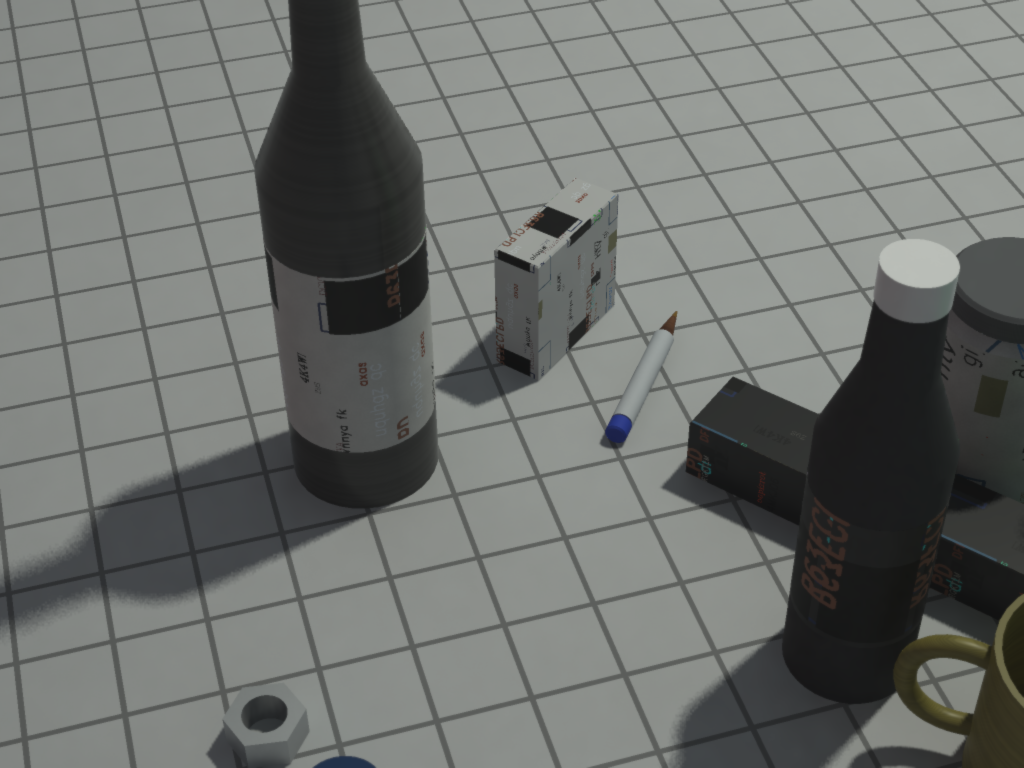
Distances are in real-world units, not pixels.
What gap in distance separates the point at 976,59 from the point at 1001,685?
61.3cm

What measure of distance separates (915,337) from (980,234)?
41.2 cm

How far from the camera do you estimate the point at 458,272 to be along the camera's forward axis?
102.4 cm

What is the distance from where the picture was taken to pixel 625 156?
1.110 meters

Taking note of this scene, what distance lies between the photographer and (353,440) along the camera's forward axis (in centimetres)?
85.0

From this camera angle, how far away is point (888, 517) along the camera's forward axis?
2.315 feet

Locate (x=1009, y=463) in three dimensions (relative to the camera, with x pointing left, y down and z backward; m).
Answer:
(-0.241, 0.039, -0.842)

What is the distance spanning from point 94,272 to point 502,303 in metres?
0.261

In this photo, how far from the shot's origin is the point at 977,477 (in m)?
0.851

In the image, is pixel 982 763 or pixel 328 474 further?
pixel 328 474

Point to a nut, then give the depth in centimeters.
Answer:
(259, 709), 78.0 centimeters

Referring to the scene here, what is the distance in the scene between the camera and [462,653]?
812mm

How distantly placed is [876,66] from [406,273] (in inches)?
20.34

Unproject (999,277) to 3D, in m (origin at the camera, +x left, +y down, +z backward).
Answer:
(-0.227, -0.050, -0.809)

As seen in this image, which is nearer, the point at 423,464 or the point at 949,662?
the point at 949,662

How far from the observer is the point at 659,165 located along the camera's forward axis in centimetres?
110.2

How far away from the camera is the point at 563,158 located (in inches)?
43.65

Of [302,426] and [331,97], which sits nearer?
[331,97]

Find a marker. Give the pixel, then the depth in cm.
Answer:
(641,382), 93.3 cm
